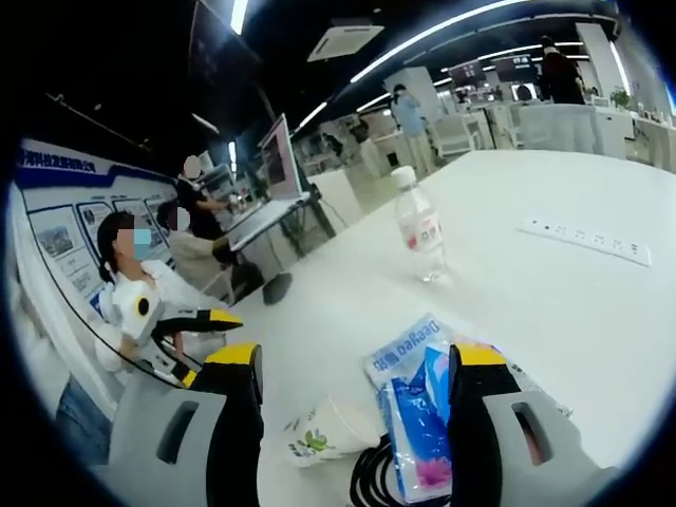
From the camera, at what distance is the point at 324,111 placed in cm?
432.4

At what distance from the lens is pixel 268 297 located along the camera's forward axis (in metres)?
0.48

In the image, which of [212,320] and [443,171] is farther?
[443,171]

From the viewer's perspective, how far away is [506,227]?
0.35m

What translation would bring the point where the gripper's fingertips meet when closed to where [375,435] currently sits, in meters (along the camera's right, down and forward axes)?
(0.013, 0.134, 0.035)

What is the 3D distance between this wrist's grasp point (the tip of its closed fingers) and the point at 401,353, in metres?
0.13

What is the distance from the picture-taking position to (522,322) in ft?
0.64

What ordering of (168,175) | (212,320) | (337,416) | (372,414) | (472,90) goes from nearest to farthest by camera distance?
(337,416)
(372,414)
(212,320)
(472,90)
(168,175)

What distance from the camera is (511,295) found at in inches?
9.27

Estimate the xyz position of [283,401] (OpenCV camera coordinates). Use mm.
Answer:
(-91, 211, 241)

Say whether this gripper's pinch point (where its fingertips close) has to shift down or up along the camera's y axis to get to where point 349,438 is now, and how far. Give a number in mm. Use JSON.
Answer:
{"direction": "down", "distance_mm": 102}

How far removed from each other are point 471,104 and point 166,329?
12.824 feet

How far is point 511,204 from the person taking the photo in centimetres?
40.3

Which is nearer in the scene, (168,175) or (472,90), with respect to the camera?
(472,90)

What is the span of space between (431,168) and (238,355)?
3.96 m

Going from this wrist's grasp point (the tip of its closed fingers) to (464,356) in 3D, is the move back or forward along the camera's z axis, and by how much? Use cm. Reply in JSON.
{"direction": "back", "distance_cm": 4.4}

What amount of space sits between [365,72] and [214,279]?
4.60 meters

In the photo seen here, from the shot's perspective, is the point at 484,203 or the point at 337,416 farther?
the point at 484,203

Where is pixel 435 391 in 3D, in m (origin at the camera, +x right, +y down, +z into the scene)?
(0.069, 0.118, 0.145)

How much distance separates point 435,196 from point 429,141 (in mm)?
3371

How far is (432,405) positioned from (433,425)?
20 mm

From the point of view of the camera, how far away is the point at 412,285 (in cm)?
34.6

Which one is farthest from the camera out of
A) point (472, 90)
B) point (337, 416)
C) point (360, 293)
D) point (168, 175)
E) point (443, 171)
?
point (168, 175)

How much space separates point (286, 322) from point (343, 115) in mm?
5028

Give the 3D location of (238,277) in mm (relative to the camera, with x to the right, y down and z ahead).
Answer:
(-847, 228, 1522)

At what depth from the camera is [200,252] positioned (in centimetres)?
130.3

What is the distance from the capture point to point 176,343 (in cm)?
24.0
